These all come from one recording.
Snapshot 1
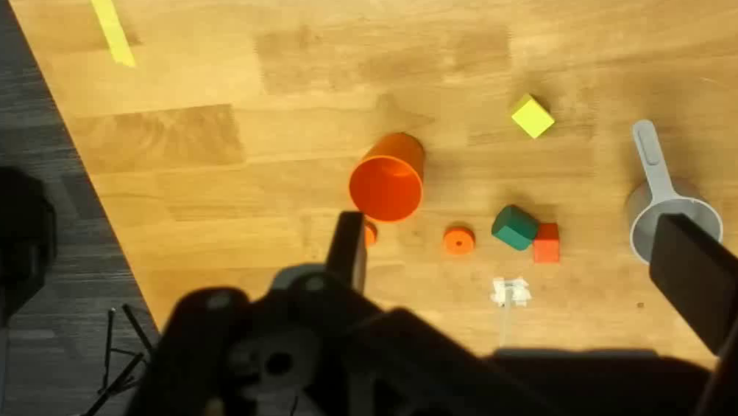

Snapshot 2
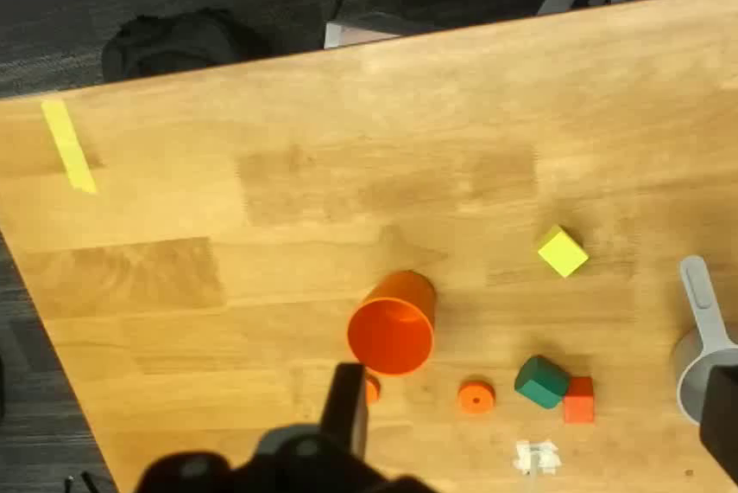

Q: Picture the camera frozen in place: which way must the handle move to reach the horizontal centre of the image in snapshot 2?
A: left
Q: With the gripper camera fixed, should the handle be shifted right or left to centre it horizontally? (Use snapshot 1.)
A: left
